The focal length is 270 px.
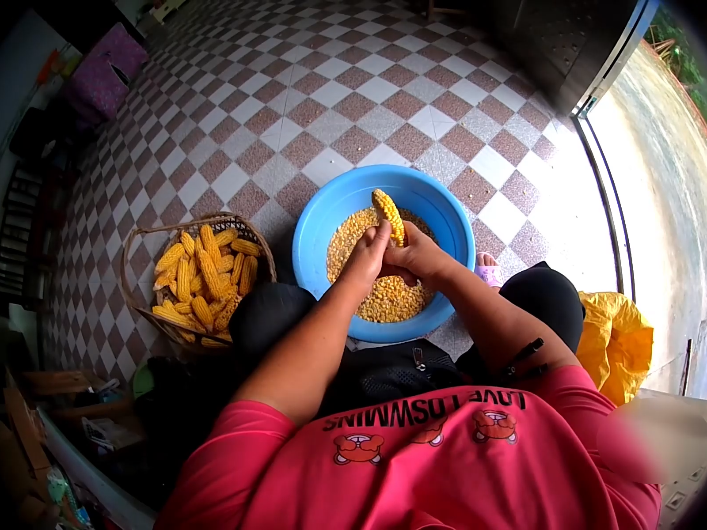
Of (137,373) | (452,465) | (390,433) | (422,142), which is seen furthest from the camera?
(422,142)

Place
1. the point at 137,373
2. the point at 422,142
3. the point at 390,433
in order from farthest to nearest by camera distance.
1. the point at 422,142
2. the point at 137,373
3. the point at 390,433

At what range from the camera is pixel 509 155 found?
81.7 centimetres

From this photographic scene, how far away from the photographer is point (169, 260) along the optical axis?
0.74m

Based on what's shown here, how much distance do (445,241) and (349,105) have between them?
0.65m

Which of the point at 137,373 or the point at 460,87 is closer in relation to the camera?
the point at 137,373

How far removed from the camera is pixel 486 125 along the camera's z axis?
85.1 centimetres

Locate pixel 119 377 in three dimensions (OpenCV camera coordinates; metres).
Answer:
(-1.065, 0.508, 0.809)

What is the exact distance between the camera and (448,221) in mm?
680

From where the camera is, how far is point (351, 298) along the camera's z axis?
0.38 m

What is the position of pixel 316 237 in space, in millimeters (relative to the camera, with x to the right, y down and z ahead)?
(-102, -77, 745)

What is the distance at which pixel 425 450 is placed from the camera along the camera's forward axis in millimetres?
168

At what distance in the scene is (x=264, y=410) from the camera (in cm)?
24.5

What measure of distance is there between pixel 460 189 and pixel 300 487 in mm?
888

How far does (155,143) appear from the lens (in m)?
1.08

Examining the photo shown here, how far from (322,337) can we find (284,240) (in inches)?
23.83

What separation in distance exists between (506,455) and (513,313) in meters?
0.20

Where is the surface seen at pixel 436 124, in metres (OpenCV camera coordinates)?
(0.308, -0.516, 0.869)

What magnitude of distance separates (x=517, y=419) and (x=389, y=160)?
2.825 ft

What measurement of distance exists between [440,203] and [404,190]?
0.11 m

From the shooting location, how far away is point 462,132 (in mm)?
859

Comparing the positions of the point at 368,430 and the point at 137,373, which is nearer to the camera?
the point at 368,430

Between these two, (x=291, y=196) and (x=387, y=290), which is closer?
(x=387, y=290)
